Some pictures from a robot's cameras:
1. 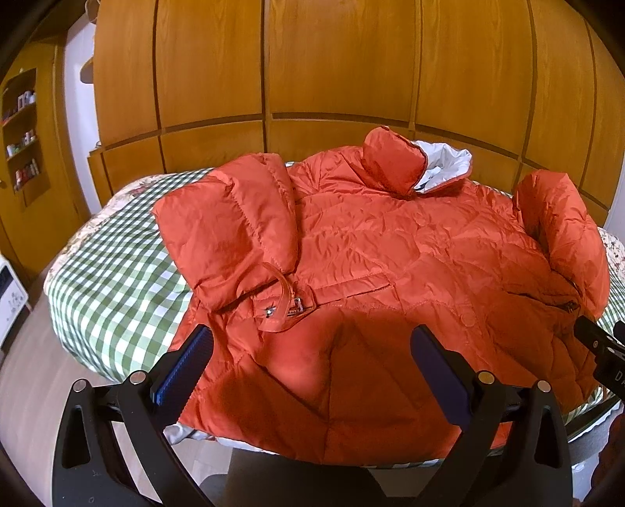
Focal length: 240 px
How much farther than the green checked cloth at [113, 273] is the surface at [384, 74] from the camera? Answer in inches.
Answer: about 7.2in
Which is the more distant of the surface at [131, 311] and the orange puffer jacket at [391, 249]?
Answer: the orange puffer jacket at [391, 249]
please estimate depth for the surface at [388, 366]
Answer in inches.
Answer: about 6.5in
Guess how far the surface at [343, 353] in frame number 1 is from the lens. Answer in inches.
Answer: about 7.0in
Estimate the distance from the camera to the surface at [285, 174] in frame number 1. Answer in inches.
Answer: about 12.3in
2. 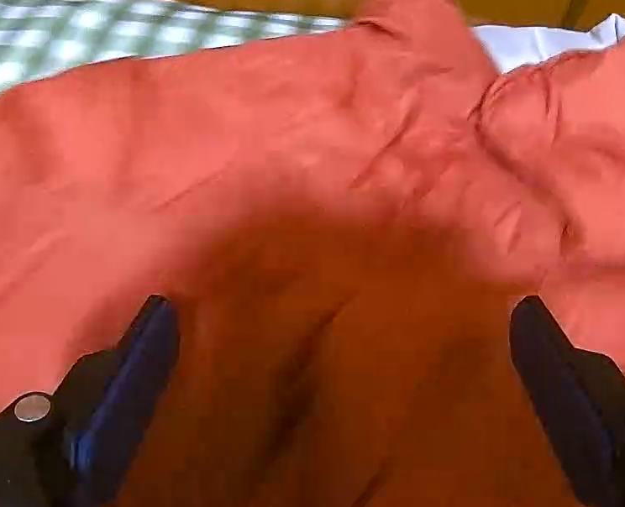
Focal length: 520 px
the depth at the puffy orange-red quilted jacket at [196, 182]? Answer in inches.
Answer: about 8.5in
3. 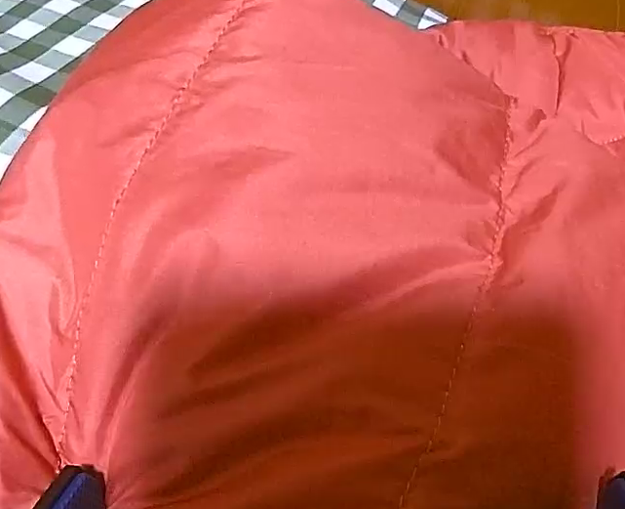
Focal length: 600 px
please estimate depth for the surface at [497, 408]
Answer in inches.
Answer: about 4.2in
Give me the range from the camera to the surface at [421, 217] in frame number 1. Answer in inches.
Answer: about 14.5in
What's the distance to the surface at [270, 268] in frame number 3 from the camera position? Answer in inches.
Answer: about 4.2in
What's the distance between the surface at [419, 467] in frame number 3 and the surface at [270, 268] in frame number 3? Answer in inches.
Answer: about 1.8in
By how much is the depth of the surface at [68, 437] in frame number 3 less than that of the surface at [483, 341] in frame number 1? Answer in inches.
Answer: 3.4in
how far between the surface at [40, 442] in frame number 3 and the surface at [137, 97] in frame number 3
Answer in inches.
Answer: about 2.9in
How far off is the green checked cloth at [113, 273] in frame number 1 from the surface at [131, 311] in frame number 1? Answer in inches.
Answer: about 3.9in
